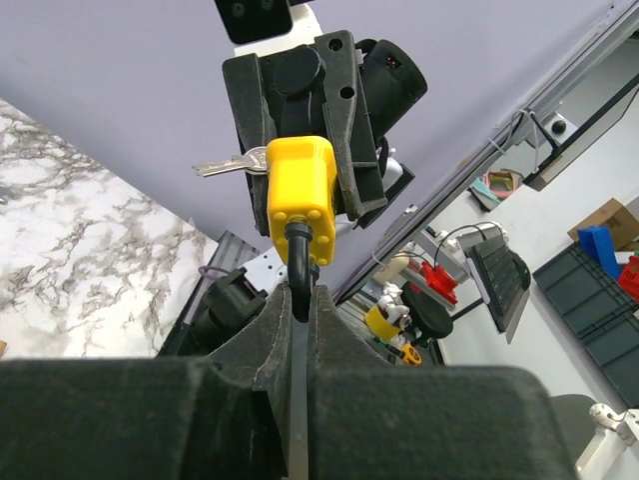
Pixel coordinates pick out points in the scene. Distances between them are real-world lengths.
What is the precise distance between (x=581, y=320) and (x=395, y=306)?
174.4cm

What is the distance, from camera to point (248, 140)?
199mm

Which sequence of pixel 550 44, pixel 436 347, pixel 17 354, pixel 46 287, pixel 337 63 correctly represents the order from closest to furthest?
1. pixel 337 63
2. pixel 17 354
3. pixel 46 287
4. pixel 550 44
5. pixel 436 347

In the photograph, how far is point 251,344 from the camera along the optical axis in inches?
3.48

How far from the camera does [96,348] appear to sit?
0.514 m

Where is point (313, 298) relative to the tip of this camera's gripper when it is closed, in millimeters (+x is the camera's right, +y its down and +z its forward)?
(3, -2, -24)

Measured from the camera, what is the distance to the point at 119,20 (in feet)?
2.197

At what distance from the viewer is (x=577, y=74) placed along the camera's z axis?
65.7 cm

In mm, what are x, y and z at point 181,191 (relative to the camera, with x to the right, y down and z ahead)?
(-301, -114, 834)

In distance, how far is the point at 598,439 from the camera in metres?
0.819

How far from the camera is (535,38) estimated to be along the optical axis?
65.4 centimetres

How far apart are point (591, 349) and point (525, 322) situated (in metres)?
0.477

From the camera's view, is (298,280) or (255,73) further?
(255,73)

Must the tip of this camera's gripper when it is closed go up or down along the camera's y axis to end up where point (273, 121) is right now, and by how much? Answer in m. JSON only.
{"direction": "up", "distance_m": 0.088}

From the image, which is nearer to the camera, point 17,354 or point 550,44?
point 17,354

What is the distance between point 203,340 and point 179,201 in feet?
1.207

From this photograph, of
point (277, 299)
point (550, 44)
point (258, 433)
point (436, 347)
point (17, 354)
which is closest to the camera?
point (258, 433)

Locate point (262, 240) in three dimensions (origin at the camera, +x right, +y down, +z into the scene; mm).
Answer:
(-139, -10, 907)

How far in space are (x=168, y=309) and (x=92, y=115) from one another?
1.390ft

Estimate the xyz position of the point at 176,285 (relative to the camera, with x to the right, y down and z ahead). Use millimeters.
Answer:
(-255, 71, 682)

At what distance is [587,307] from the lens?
2.182 m

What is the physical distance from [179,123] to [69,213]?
26.0 cm

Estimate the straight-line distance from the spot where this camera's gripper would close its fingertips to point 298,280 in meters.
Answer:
0.018

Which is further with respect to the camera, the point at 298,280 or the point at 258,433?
the point at 298,280

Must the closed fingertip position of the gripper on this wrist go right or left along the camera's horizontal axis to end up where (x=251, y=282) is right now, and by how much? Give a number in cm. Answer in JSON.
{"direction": "left", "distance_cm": 9.5}

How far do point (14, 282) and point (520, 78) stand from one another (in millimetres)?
848

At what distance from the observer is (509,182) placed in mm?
3421
